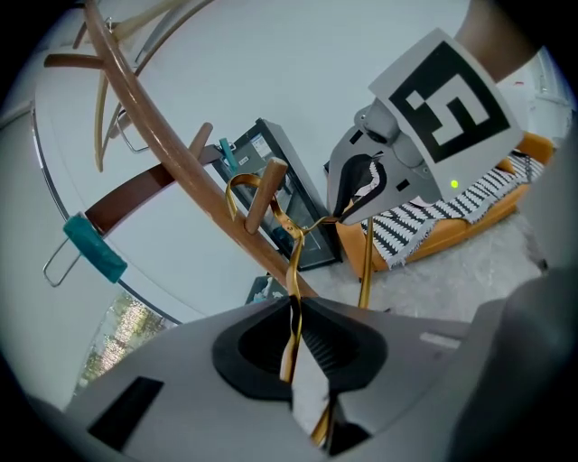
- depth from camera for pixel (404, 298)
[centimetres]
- 58.4 centimetres
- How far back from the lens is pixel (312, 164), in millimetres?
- 965 millimetres
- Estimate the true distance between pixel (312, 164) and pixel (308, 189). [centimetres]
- 30.1 centimetres
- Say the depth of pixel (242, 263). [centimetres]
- 104.1 centimetres
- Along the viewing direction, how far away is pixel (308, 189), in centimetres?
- 80.1 centimetres
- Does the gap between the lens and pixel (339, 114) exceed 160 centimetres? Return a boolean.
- false
